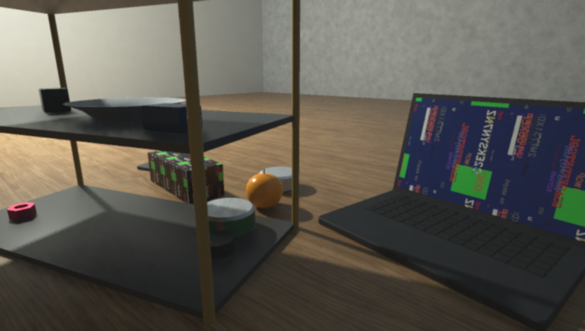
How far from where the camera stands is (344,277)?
41.2cm

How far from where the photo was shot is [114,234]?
501mm

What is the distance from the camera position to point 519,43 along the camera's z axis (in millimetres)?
2386

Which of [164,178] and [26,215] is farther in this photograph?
[164,178]

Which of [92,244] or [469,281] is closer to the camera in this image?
[469,281]

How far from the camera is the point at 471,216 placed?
0.556 meters

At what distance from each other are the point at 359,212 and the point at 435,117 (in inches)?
9.06

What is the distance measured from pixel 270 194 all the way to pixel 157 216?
0.192 metres

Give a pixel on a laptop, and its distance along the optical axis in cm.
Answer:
(485,202), 55.3 cm

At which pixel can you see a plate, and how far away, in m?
[118, 111], 0.424 m

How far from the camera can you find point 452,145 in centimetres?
59.8

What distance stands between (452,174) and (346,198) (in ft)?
0.642

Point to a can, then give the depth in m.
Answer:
(231, 216), 0.481 m

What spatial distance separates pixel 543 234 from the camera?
1.613ft

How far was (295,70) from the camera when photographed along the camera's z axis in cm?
47.5

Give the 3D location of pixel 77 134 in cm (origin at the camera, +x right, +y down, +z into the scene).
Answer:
(-22.0, -3.1, 34.6)

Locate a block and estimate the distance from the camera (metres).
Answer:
(165, 117), 0.349 metres

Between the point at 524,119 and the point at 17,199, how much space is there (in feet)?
2.994

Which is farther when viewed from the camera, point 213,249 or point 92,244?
point 92,244

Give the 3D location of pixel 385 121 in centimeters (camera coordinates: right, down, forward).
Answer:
(47.5, -22.6, 171.9)

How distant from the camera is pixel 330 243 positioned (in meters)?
0.493
